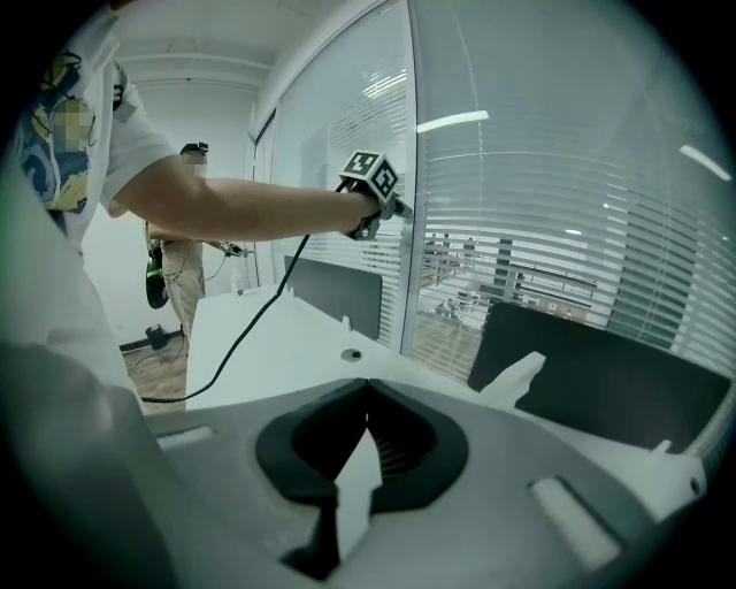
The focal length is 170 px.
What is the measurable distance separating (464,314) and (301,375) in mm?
476

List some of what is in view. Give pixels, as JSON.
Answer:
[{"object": "person", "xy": [171, 269]}]

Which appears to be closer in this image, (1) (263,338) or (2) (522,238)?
(2) (522,238)

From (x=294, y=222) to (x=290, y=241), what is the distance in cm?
93.8

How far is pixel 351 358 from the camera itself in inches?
21.17

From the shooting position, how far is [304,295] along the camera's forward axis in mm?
968

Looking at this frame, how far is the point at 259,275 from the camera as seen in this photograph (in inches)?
86.80

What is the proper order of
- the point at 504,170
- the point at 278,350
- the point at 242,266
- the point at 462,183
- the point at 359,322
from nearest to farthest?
the point at 504,170
the point at 462,183
the point at 278,350
the point at 359,322
the point at 242,266

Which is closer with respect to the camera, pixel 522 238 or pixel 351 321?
pixel 522 238

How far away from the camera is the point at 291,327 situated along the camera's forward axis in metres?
0.702

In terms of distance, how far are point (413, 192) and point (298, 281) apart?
2.632 ft

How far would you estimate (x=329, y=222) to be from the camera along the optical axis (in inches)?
10.69

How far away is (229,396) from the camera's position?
0.345 metres

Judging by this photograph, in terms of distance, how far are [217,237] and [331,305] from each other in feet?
1.995

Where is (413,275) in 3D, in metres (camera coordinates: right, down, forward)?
(0.129, -0.049, 0.496)

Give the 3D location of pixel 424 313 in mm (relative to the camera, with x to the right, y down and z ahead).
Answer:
(163, 62, 494)

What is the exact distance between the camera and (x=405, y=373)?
1.554 ft

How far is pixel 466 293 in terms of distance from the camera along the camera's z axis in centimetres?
40.1
